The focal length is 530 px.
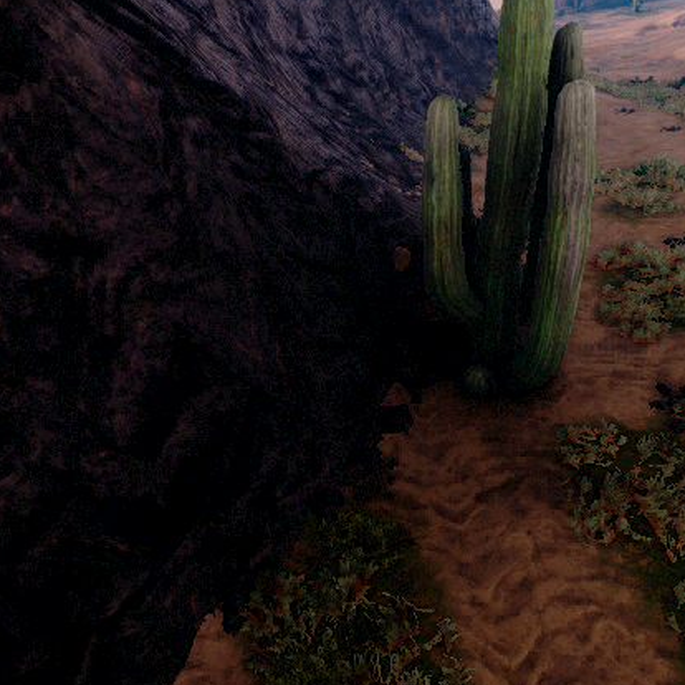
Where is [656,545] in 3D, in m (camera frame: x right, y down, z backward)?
(2.49, 1.61, -3.96)

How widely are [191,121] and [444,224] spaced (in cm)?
252

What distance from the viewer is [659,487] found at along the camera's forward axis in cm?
432

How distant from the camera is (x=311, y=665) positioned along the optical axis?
11.1 feet

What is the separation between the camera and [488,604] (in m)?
3.61

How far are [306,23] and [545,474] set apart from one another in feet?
40.7

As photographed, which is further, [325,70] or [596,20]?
[596,20]

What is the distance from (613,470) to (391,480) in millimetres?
2019

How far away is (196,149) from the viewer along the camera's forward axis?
5031mm

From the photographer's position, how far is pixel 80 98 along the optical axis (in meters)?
4.17

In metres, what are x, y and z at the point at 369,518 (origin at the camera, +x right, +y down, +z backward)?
(0.23, 1.49, -4.28)

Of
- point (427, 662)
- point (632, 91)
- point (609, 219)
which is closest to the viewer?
point (427, 662)

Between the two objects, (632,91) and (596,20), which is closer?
(632,91)

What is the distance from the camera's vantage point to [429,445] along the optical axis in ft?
17.1

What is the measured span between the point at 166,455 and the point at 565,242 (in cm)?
366

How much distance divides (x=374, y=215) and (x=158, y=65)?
3.08m

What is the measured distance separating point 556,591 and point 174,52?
5978mm

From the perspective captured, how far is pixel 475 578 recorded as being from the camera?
3.83 m

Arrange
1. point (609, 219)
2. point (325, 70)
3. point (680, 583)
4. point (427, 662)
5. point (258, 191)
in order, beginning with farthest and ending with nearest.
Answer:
point (325, 70) > point (609, 219) > point (258, 191) > point (680, 583) > point (427, 662)

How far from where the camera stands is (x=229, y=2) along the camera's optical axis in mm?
9659

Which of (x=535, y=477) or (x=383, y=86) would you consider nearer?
(x=535, y=477)

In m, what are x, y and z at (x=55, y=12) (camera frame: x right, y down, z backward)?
(-2.11, -2.39, -4.29)

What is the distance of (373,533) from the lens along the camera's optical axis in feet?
13.6
